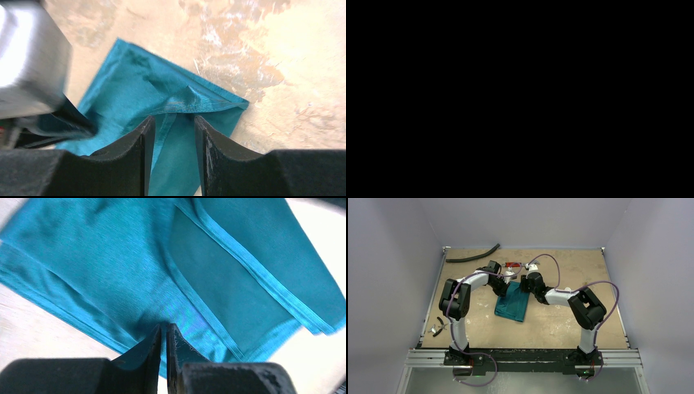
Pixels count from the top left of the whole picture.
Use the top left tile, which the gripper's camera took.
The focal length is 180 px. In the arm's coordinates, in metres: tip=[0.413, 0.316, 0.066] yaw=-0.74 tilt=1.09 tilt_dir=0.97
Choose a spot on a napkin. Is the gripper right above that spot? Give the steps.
Napkin: pixel (134, 90)
Going straight down, the gripper lands at: (186, 122)
Gap right in the image ~ -0.064 m
Gap up in the image ~ 0.040 m
Image right, in the arm's axes = (cos(yaw), sin(yaw)) = (cos(-0.74), sin(-0.74)) = (0.738, -0.674)
Image up, in the arm's axes = (-sin(yaw), cos(yaw)) = (0.674, 0.738)
Move = gap right * image right + gap up * image up = -0.064 * (0.738, -0.674) + 0.040 * (0.674, 0.738) = (-0.020, 0.073) m
Target = tip + move = (0.413, 0.316) + (-0.020, 0.073) = (0.393, 0.389) m
Length of the move = sqrt((-0.020)**2 + 0.073**2) = 0.076 m
Lined up (within 0.02 m)? 0.076 >= 0.02, so no
